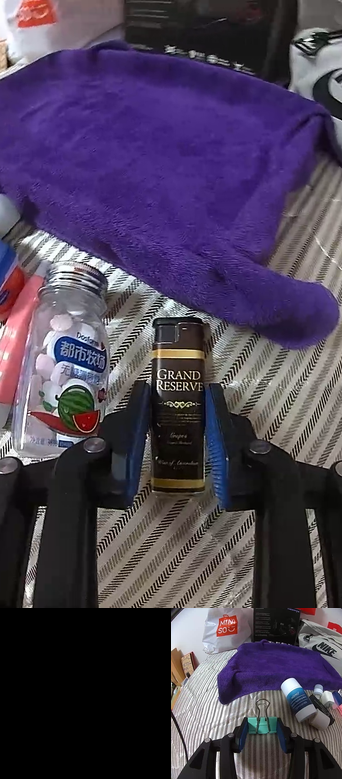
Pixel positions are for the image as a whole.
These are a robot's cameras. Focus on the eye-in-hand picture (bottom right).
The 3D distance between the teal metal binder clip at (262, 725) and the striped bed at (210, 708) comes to 4.2 in.
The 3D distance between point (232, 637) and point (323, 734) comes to 16.0 in.
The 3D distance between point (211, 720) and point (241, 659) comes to 6.4 in.
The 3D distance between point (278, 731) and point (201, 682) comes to 9.0 in.
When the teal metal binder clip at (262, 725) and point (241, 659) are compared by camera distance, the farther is point (241, 659).
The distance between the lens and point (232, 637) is 10.2 in.
